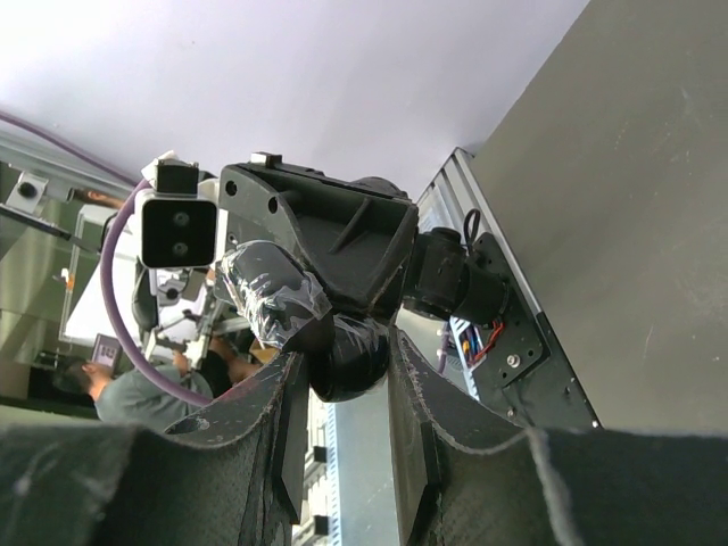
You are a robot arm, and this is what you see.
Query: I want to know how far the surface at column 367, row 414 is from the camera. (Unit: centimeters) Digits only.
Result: 71.9
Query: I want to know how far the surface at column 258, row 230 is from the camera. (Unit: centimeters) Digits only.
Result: 22.8
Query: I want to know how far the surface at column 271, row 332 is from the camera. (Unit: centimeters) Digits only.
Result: 12.2
